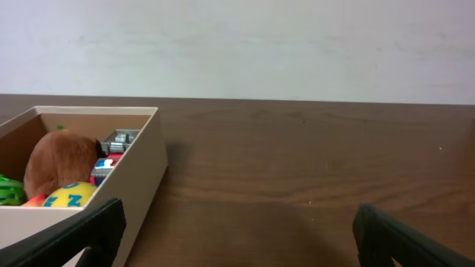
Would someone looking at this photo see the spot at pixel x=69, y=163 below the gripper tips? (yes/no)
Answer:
No.
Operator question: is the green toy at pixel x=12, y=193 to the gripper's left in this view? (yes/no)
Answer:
yes
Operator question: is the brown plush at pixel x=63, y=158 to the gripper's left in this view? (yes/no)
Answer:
yes
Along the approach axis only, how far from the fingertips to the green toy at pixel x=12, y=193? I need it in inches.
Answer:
Roughly 5.2in ahead of the tips.
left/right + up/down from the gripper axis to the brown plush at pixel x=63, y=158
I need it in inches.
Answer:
The gripper should go 7.8in to the left and 2.7in down.
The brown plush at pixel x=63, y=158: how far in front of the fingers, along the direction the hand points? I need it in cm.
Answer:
16.3cm along the approach axis.
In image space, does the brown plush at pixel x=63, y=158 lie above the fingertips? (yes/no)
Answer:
Yes.
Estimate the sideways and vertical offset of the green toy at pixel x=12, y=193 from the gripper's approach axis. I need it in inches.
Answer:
To center the green toy at pixel x=12, y=193 on the tool axis, the gripper moves 9.4in to the left and 3.7in down.
